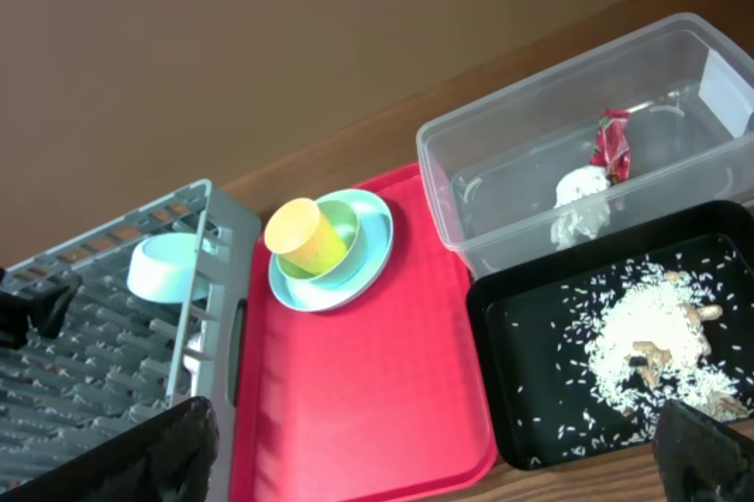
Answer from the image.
[request] What would a ruler say the cup seen at (303, 240) is, lengthwise (cm)? Roughly is fine. Number only.
[reply] 10
[request] distance camera the cup seen at (303, 240)
In cm, please. Roughly is fine. Number only.
[reply] 52
[request] Hey, how wide's the cup seen at (303, 240) (cm)? Roughly is fine. Number only.
[reply] 7
[request] Using depth, how far is the cup seen at (303, 240) from the red serving tray seen at (365, 430) (cm)? Roughly is fine. Number only.
[reply] 22
